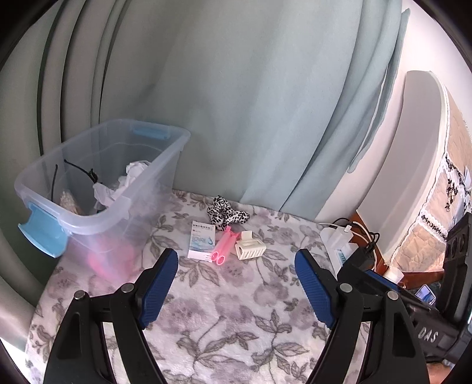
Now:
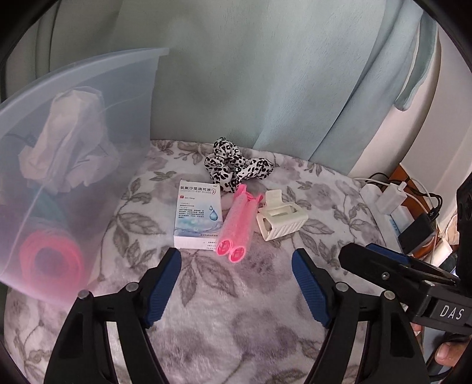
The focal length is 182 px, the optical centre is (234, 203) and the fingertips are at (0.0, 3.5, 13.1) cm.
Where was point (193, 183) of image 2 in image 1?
[200, 223]
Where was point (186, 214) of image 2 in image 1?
[195, 240]
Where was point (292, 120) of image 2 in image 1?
[266, 183]
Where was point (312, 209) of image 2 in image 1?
[274, 244]
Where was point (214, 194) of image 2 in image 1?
[212, 231]
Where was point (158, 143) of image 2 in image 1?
[176, 192]
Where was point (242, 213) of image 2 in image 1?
[226, 241]
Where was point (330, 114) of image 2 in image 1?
[293, 180]
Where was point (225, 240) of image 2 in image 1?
[215, 252]
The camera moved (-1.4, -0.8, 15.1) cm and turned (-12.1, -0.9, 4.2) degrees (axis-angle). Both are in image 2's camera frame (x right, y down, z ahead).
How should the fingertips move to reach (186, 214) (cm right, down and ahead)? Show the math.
Match in image 1: (195, 240)
Lens distortion: too large to triangulate
Depth by eye ≈ 16.9 cm
Right of the camera ≈ -4.6 cm
Down from the camera ≈ 1.1 cm
From the fingertips = (right, down, depth) − fingertips = (-4.6, 1.1, 16.9) − (0.0, 3.5, 13.1) = (-4.6, -2.4, 3.8) cm
Would the fingertips close on that exact spot? no
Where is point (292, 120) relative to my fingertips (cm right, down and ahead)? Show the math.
Match in image 1: (266, 183)
Lens distortion: too large to triangulate
Depth by eye ≈ 24.1 cm
Right of the camera ≈ 8.6 cm
Down from the camera ≈ -12.3 cm
From the fingertips = (right, down, depth) − fingertips = (8.6, -12.3, 24.1) − (0.0, 3.5, 13.1) = (8.6, -15.8, 11.0) cm
Would the fingertips close on that exact spot? no
